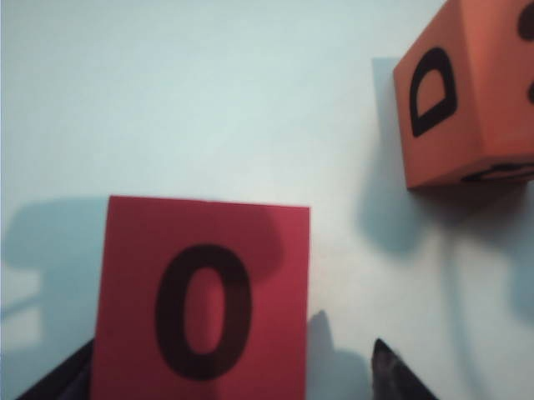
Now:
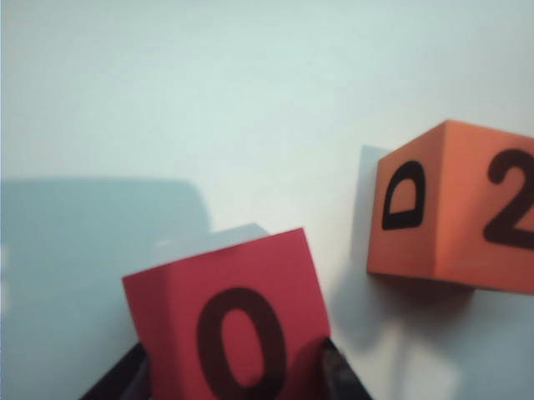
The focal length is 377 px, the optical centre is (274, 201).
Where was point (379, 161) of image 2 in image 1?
[393, 70]
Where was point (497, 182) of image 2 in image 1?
[530, 38]
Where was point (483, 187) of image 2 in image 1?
[516, 46]
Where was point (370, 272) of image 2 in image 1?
[411, 188]
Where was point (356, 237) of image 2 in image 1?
[388, 155]
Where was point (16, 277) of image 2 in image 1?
[53, 271]
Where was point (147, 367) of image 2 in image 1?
on the gripper
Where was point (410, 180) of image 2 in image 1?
[434, 70]
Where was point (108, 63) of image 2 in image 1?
[91, 39]
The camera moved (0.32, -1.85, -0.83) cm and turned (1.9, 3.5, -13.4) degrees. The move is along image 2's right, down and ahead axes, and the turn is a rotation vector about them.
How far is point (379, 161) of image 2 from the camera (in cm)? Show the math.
Same point in image 1: (393, 70)
Lens distortion: small
Corrected for the turn = (393, 70) rotated by (-1.9, -3.5, 13.4) degrees = (392, 114)
Disparity in y = 114 - 161 = -47 px
Pixels from centre = 114 - 201 = -87 px
Depth = (focal length · move down - pixels from centre · move ahead) / disparity = (377 · (-1.85) - (-87) · (-0.83)) / (-47) = (-697.45 - 72.21) / (-47) = -769.66 / (-47) = 16.4 cm
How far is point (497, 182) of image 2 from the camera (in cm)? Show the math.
Same point in image 1: (530, 38)
Lens distortion: small
Corrected for the turn = (530, 38) rotated by (-1.9, -3.5, 13.4) degrees = (523, 116)
Disparity in y = 116 - 182 = -66 px
Pixels from centre = 116 - 201 = -85 px
Depth = (focal length · move down - pixels from centre · move ahead) / disparity = (377 · (-1.85) - (-85) · (-0.83)) / (-66) = (-697.45 - 70.55) / (-66) = -768 / (-66) = 11.6 cm
